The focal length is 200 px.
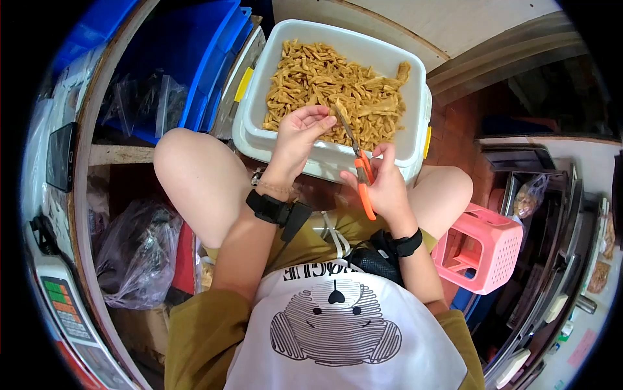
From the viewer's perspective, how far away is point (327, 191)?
2.700 feet

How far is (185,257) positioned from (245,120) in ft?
1.56

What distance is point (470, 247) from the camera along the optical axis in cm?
94.8

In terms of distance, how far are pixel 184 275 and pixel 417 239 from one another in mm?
697

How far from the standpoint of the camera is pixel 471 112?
34.32 inches

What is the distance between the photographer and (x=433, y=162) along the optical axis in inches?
35.83

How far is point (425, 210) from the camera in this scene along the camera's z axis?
389 millimetres

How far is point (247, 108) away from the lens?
345 mm

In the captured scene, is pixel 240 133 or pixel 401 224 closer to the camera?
pixel 401 224

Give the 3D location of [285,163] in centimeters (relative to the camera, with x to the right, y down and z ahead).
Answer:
(-5.7, -5.2, 27.1)

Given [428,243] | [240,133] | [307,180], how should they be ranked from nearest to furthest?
[428,243], [240,133], [307,180]

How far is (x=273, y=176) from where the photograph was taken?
273 millimetres

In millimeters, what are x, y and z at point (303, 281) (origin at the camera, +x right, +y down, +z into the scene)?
(-35, 128, 296)

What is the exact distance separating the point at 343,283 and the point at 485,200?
1.27 meters

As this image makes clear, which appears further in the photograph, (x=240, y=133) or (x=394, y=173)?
(x=240, y=133)

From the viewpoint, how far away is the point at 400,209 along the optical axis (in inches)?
12.14

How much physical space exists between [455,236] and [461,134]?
600 millimetres

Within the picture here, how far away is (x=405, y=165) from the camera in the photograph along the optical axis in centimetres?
41.0

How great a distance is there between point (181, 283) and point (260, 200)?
1.856 ft

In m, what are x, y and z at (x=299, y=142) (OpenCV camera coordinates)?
(-0.038, -0.083, 0.270)

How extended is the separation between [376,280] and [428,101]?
22.11 inches

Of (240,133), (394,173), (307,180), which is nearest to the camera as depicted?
(394,173)
